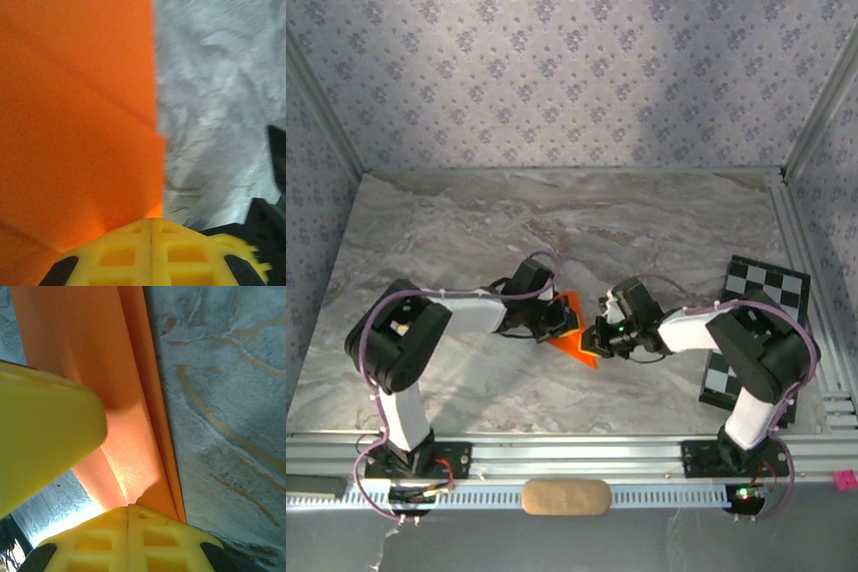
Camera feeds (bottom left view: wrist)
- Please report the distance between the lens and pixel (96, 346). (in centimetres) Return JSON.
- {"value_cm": 7.6}
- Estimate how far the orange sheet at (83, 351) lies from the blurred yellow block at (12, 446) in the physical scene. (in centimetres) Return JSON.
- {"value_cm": 4.6}
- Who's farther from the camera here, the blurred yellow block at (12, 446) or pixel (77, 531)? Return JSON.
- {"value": "pixel (77, 531)"}
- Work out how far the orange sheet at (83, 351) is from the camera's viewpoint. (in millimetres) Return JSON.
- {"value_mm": 82}
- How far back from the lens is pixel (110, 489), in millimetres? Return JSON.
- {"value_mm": 101}
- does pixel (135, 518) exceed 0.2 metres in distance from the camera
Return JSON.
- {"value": false}
